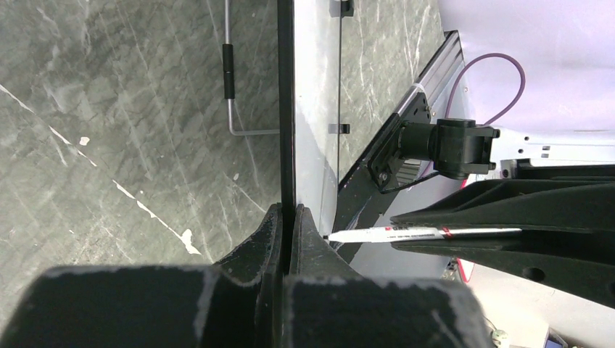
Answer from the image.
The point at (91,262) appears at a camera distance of 10.3 in.
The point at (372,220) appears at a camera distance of 21.2 in.
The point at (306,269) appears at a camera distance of 3.0 in.
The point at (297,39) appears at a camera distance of 4.8 in.
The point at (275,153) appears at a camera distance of 14.8 in.
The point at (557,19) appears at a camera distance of 21.1 in.
